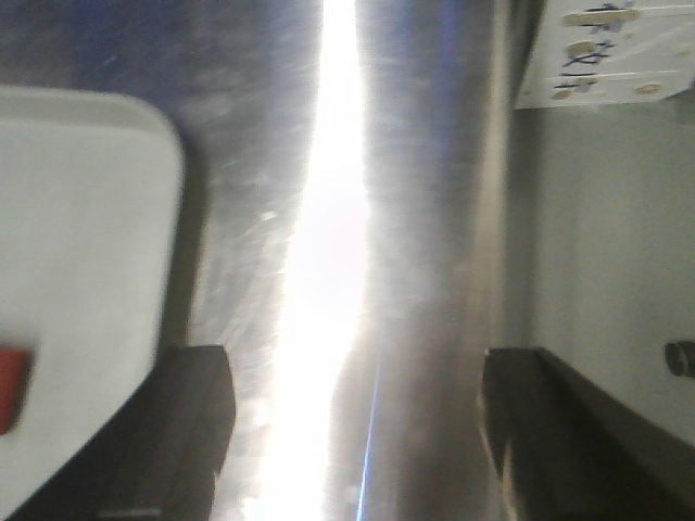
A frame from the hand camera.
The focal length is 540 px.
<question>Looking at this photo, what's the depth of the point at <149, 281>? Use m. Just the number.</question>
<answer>0.225</answer>
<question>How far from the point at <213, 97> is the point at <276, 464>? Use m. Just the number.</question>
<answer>0.156</answer>
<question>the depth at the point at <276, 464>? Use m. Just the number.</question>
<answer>0.212</answer>
